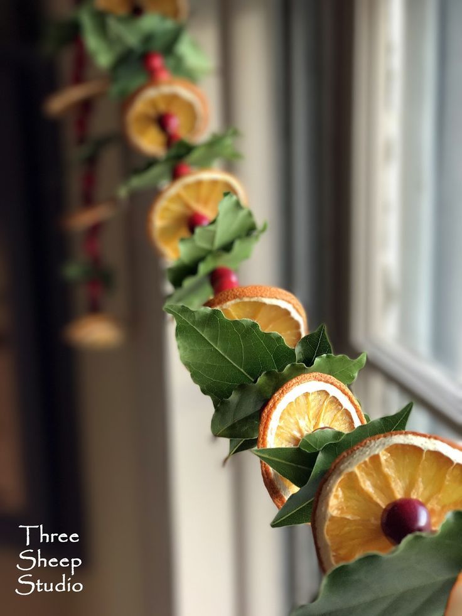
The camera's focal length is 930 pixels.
> how wide the cranberry at pixel (405, 518) is (inches)? Just the number.
0.7
> Can u tell how long the out-of-focus leaf at pixel (179, 154) is
Give it in inches. Just the number.
2.9
> Distance from camera: which is greater, the out-of-focus leaf at pixel (179, 154) or the dried fruit garland strand at pixel (86, 182)?
dried fruit garland strand
> Please tell me the depth of the green bay leaf at pixel (325, 461) as seen from the camera. Give it in inches. Just the number.
13.3
> I want to know how far the cranberry at pixel (405, 518) is from the out-of-focus leaf at pixel (179, 154). Give it in inches. Just the number.
10.8
